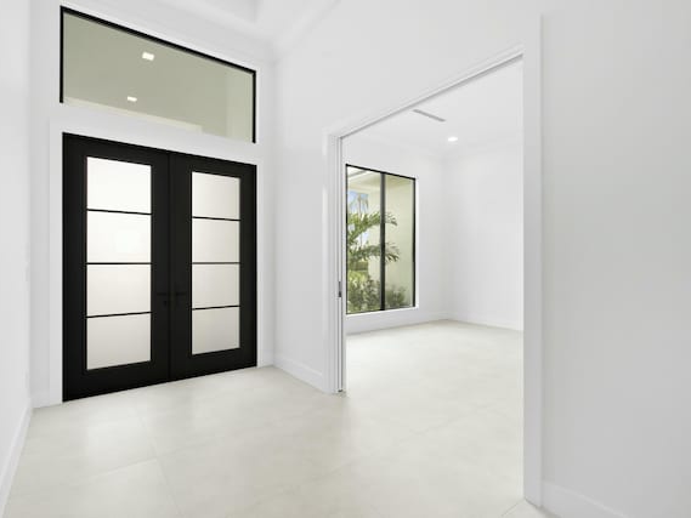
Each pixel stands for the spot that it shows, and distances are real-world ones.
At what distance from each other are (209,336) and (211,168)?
175cm

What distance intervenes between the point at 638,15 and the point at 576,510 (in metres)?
2.17

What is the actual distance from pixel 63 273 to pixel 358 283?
4.40 meters

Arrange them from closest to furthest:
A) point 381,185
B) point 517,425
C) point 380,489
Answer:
point 380,489
point 517,425
point 381,185

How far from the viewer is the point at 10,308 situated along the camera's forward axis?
6.92 feet

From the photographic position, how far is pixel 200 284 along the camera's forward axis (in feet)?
12.3

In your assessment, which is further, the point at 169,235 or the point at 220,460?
the point at 169,235

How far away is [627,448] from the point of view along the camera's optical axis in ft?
5.13

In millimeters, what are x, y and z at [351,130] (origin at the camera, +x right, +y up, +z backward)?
(50, 1109, -3163)

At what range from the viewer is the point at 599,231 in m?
1.64

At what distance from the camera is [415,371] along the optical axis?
394cm

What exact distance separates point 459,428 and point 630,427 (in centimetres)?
126

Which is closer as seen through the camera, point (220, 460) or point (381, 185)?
point (220, 460)

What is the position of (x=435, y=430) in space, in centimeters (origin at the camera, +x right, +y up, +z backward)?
(64, -121, -261)

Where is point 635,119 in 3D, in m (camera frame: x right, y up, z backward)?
(1.21, 0.58, -1.54)

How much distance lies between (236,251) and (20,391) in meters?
2.07

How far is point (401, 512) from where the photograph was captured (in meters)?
1.75

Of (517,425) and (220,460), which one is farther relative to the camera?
(517,425)

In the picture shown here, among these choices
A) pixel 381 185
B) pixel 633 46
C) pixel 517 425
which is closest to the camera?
pixel 633 46

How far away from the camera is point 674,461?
1.45 meters

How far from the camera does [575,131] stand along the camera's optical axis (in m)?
1.71

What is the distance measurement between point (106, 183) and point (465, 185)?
5812mm

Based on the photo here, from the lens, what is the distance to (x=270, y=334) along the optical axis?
4.13 metres
